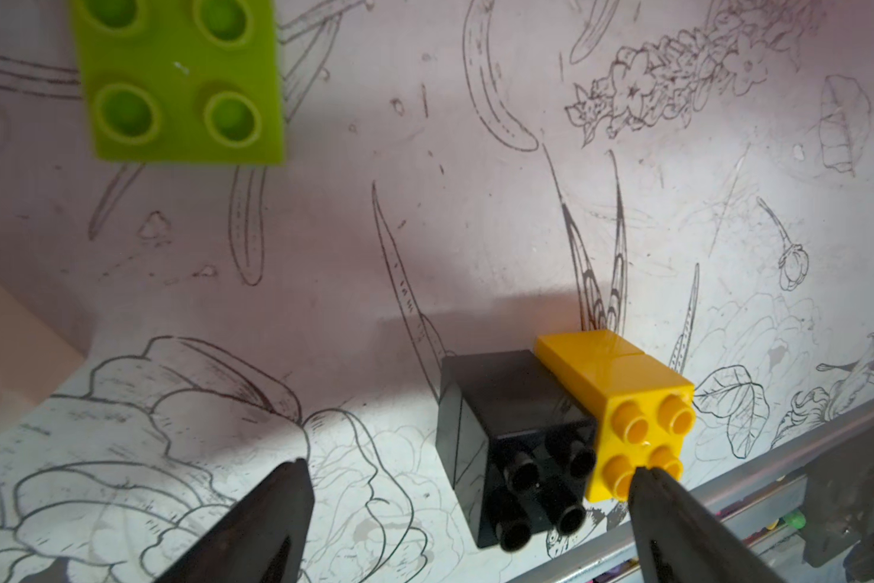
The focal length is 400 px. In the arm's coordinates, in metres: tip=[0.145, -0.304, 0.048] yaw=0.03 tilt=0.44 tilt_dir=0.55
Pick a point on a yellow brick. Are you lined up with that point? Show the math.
Yellow brick: pixel (636, 396)
Going straight down, the gripper lands at: (467, 470)
Error right in the image ≈ 0.046 m
Error up in the image ≈ 0.014 m
Image right, in the arm's axes = (cos(yaw), sin(yaw)) = (cos(0.03), sin(0.03)) = (1.000, 0.030)
Image up, in the arm's axes = (-sin(yaw), cos(yaw)) = (-0.030, 1.000)
Move = error right · image right + error up · image up = 0.046 · (1.000, 0.030) + 0.014 · (-0.030, 1.000) = (0.046, 0.015) m
Goal = tip + move = (0.145, -0.304) + (0.046, 0.015) = (0.191, -0.289) m
Distance to move = √(0.046² + 0.015²) = 0.048 m
Lined up (within 0.02 m)? 0.048 ≥ 0.02, so no
